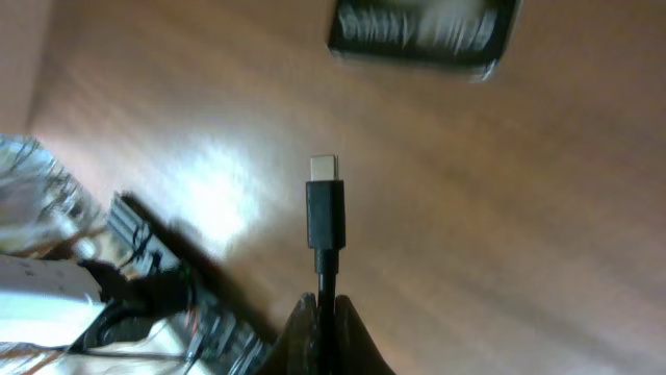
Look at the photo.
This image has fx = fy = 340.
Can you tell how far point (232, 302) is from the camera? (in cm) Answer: approx. 44.8 cm
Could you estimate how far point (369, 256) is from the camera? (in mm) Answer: approx. 359 mm
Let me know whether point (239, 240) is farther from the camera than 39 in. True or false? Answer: false
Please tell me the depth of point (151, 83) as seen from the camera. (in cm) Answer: approx. 51.3 cm
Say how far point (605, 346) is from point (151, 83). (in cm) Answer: approx. 62.1 cm
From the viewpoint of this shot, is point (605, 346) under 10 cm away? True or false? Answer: false
